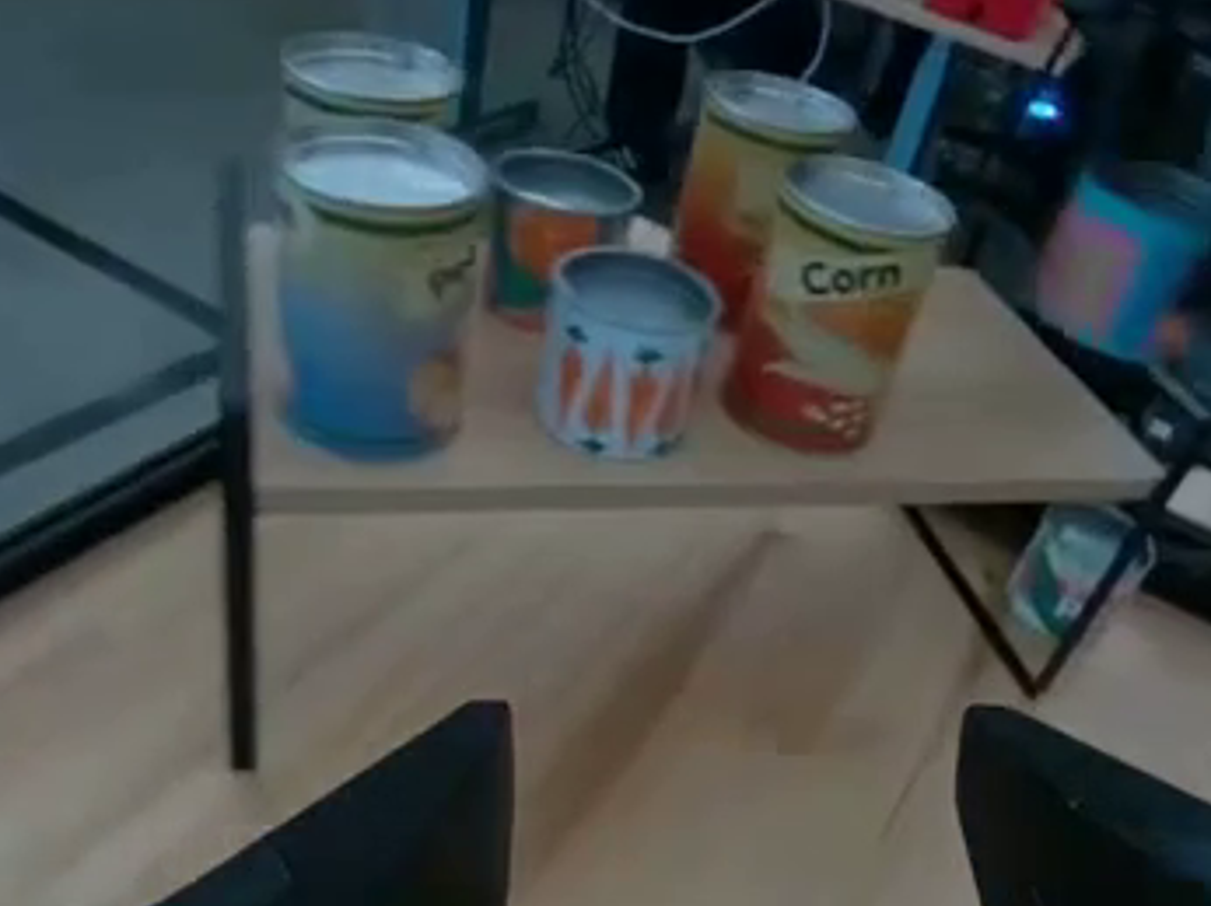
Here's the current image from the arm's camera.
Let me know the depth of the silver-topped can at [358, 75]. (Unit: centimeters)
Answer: 42 cm.
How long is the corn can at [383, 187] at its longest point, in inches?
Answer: Looks like 4 in.
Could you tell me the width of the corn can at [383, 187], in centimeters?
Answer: Looks like 6 cm.
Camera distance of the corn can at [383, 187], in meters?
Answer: About 0.36 m.
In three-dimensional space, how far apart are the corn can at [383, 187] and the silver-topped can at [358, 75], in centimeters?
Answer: About 10 cm apart.
